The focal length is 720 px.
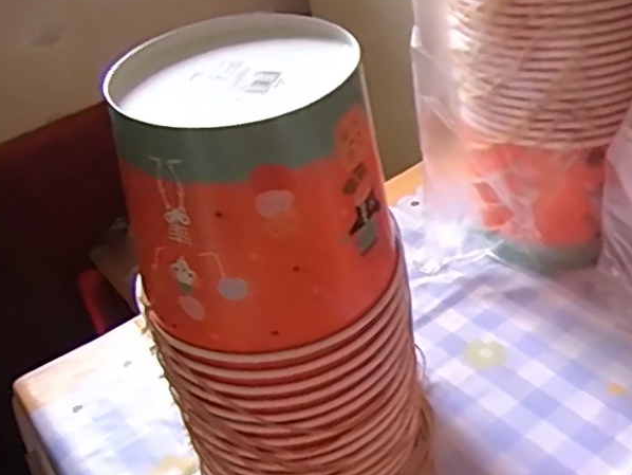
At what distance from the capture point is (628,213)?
1.707 feet

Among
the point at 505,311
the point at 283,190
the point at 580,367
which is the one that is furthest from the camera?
the point at 505,311

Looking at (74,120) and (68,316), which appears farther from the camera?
(68,316)

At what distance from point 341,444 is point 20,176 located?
682 mm

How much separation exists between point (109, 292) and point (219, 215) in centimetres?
80.8

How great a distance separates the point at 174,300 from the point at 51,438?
232mm

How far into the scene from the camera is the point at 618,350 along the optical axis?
54.9cm

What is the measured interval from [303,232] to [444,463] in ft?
0.711

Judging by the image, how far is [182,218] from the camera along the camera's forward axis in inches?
13.96

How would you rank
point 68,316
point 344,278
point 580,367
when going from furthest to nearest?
point 68,316 > point 580,367 > point 344,278

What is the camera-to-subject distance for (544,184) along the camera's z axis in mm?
576

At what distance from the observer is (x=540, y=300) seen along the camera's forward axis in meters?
0.610

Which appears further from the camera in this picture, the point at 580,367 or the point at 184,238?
the point at 580,367

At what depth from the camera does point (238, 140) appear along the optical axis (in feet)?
1.075

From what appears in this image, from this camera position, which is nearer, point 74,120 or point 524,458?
point 524,458

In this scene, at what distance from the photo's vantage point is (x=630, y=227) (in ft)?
1.722

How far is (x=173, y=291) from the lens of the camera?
39.0cm

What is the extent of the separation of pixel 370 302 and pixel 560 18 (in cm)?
25.1

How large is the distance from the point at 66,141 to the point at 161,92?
59.6cm

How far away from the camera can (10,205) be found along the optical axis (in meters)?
0.987

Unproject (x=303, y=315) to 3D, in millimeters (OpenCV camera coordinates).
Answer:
(-6, 42, 386)

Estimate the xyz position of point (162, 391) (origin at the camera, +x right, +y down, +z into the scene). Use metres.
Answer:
(-0.123, 0.123, 0.574)

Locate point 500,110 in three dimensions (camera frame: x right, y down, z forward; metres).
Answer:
(0.141, -0.097, 0.558)
